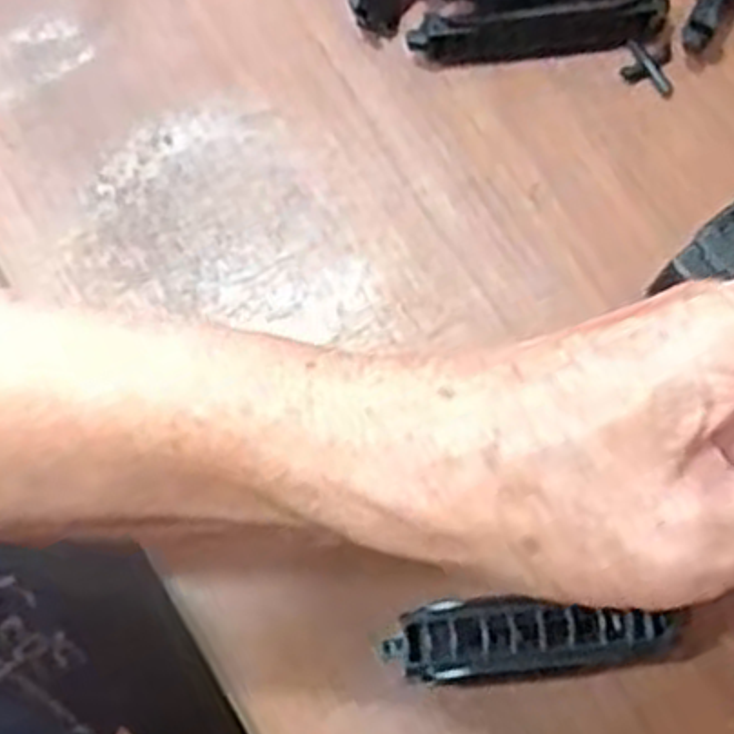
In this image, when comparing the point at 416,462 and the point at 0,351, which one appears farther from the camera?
the point at 0,351

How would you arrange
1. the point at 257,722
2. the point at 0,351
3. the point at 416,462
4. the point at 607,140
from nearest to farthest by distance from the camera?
1. the point at 416,462
2. the point at 0,351
3. the point at 257,722
4. the point at 607,140

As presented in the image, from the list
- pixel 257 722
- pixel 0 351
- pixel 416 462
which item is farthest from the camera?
pixel 257 722

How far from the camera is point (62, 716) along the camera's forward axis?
17.78 inches

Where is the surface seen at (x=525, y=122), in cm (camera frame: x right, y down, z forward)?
(5.2, -7.9, 40.8)

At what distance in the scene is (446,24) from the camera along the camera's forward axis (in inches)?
15.75

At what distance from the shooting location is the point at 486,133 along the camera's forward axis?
40.8 cm

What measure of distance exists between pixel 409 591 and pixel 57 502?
12.1cm

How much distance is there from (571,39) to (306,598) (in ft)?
0.64

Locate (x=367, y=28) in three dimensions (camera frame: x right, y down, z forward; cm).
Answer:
(0.1, -11.1, 41.8)

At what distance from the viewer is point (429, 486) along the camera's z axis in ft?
0.81

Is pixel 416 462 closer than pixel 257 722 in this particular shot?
Yes

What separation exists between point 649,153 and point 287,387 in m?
0.19

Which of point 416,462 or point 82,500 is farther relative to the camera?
point 82,500

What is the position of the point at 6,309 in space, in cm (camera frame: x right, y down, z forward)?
(-7.7, -1.3, 28.4)

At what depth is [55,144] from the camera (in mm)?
416

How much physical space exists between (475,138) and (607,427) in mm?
191

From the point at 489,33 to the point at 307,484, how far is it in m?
0.20

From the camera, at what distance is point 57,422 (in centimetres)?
26.7

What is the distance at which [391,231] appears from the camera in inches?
15.75

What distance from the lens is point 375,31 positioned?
0.42 metres

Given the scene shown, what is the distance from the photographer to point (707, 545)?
0.23 m

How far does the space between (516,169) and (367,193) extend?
1.89 inches
